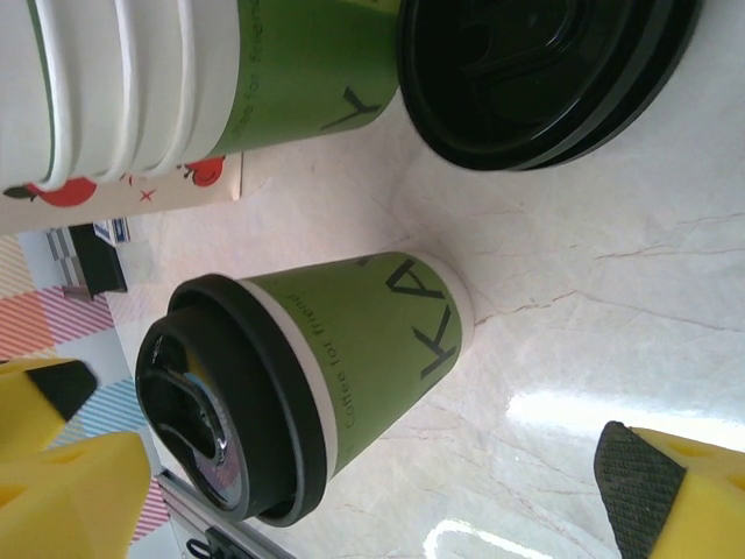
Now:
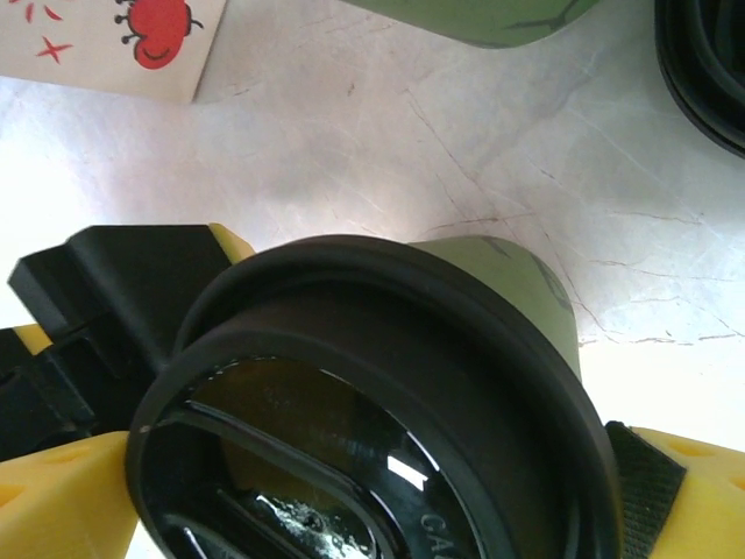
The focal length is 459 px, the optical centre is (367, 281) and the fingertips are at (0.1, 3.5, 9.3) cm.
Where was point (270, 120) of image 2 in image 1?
[279, 199]
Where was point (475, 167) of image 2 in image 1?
[388, 203]
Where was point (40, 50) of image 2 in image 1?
[140, 198]
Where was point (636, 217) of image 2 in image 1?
[485, 215]
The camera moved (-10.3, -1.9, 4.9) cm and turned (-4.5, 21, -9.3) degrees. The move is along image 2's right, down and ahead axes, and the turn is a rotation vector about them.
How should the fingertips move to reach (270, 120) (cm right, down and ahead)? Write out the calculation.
Match in image 1: (279, 199)
Lens distortion: small
With the camera's turn undone = (279, 199) rotated by (4.5, -21, 9.3) degrees = (100, 115)
Parallax in x = 100 - 270 = -170 px
Pixels from centre = 100 - 367 = -267 px
Depth = (focal length × move right - pixels from centre × move ahead) / parallax = (459 × (-10.3) - (-267) × 4.9) / (-170) = (-4727.7 - (-1308.3)) / (-170) = -3419.4 / (-170) = 20.1 cm
Right of the camera = (x - centre x) × depth / focal length = (270 - 367) × 20.1 / 459 = -4.2 cm
Down from the camera = (y - centre y) × depth / focal length = (120 - 281) × 20.1 / 459 = -7.1 cm
Offset = (right, down, depth) - fingertips = (-4.2, -7.1, 20.1) - (0.1, 3.5, 9.3) = (-4.3, -10.6, 10.8) cm
Between the fingers? no
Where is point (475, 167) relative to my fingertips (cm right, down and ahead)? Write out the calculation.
Match in image 1: (388, 203)
Lens distortion: small
With the camera's turn undone = (388, 203) rotated by (4.5, -21, 9.3) degrees = (231, 151)
Parallax in x = 231 - 475 = -244 px
Pixels from centre = 231 - 367 = -136 px
Depth = (focal length × move right - pixels from centre × move ahead) / parallax = (459 × (-10.3) - (-136) × 4.9) / (-244) = (-4727.7 - (-666.4)) / (-244) = -4061.3 / (-244) = 16.6 cm
Right of the camera = (x - centre x) × depth / focal length = (475 - 367) × 16.6 / 459 = 3.9 cm
Down from the camera = (y - centre y) × depth / focal length = (167 - 281) × 16.6 / 459 = -4.1 cm
Offset = (right, down, depth) - fingertips = (3.9, -4.1, 16.6) - (0.1, 3.5, 9.3) = (3.8, -7.6, 7.3) cm
Between the fingers? no
